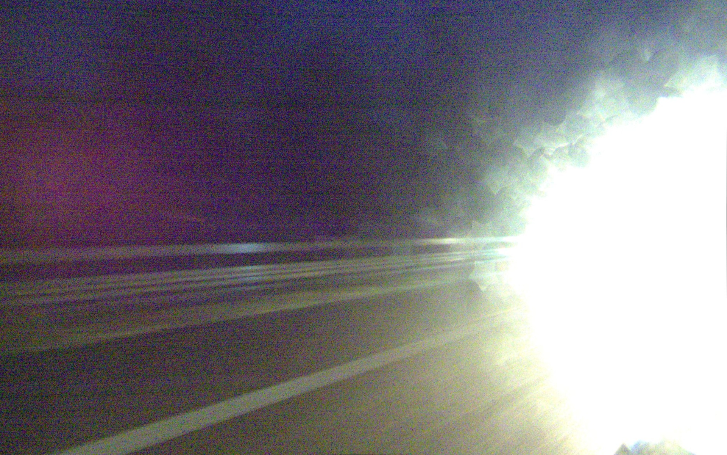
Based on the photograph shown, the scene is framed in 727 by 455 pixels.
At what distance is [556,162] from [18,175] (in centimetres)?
3164

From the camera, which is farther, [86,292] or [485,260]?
[485,260]

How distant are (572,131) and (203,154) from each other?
2795cm

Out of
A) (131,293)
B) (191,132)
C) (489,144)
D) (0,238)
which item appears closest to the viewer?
(131,293)

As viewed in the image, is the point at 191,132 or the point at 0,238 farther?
the point at 191,132

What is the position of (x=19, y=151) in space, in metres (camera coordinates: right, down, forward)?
(-7.28, -1.49, 8.08)

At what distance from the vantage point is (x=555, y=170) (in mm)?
30086

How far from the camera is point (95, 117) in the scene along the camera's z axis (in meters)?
8.58

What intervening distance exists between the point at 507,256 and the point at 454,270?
14.1ft

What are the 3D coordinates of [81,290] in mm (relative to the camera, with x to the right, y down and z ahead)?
(-3890, 904, 5285)

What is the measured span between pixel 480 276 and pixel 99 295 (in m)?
9.53

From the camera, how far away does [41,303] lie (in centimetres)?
526

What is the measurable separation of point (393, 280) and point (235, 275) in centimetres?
411

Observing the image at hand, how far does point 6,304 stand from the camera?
15.6 ft

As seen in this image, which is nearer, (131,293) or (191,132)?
(131,293)

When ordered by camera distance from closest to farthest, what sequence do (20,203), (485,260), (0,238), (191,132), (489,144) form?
(0,238), (20,203), (191,132), (485,260), (489,144)

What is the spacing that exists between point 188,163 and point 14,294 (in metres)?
8.96

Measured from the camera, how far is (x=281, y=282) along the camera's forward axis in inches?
306

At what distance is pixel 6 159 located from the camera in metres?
7.66

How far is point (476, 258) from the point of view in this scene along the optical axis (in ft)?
40.3

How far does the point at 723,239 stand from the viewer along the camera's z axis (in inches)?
560

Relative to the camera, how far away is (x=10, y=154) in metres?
7.73

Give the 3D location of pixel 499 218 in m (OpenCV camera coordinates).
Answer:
(8.19, -0.24, 21.90)
